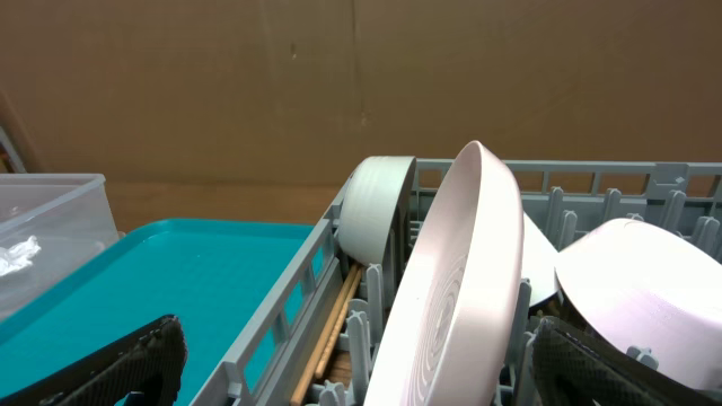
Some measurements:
- more remote of the surface at (306, 90) and the surface at (89, 250): The surface at (306, 90)
- distance from camera to the surface at (369, 221): 0.308 m
- depth order the surface at (689, 179) vs the surface at (517, 120) - farther: The surface at (517, 120)
